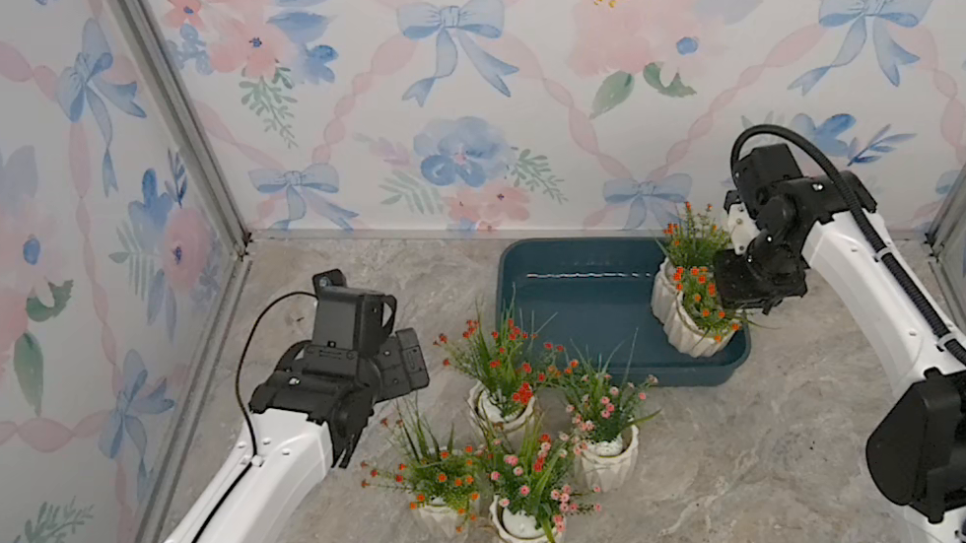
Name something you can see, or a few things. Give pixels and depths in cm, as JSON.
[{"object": "teal plastic storage box", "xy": [588, 299], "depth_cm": 115.3}]
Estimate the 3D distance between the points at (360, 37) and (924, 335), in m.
0.793
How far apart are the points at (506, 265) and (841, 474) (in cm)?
54.8
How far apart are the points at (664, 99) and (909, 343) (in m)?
0.597
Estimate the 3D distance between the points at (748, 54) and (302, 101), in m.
0.641
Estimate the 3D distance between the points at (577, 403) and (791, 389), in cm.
35.9
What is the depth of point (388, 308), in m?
0.696
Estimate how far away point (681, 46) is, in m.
1.018
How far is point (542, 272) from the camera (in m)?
1.168
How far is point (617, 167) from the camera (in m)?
1.173
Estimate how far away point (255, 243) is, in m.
1.252
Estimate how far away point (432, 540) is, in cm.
90.7
